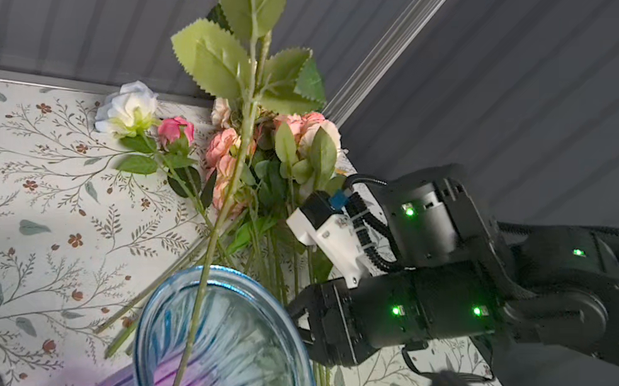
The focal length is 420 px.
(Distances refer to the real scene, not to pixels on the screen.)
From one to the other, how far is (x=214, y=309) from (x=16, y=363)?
0.22 metres

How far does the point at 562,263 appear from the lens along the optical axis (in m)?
0.33

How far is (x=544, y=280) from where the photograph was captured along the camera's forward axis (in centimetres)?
33.5

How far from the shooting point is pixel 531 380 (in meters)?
0.80

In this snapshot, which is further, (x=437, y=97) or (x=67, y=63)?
(x=437, y=97)

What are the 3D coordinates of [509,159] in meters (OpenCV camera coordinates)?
(0.323, -0.057, 0.801)

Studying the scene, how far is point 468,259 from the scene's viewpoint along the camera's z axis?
1.178ft

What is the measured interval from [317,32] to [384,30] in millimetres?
172

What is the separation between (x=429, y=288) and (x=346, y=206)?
0.10m

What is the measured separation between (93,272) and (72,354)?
83 mm

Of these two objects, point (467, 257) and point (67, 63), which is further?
point (67, 63)

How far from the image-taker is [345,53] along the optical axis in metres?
0.89

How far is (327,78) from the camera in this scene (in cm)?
93.1

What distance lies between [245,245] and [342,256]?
0.580ft

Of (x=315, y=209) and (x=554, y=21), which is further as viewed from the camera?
(x=554, y=21)

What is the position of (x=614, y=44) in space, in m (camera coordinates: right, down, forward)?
(0.427, -0.207, 0.708)

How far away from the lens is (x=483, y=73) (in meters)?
0.82

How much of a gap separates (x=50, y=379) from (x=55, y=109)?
32.9 centimetres

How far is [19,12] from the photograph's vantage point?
1.545 feet

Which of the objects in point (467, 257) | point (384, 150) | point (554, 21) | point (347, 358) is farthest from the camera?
point (384, 150)

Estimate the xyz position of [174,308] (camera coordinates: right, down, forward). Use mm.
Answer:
(-73, 58, 223)

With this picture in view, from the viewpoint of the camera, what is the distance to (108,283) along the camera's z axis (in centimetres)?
42.3

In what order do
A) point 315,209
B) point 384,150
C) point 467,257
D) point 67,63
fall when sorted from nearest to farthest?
point 467,257 < point 315,209 < point 67,63 < point 384,150
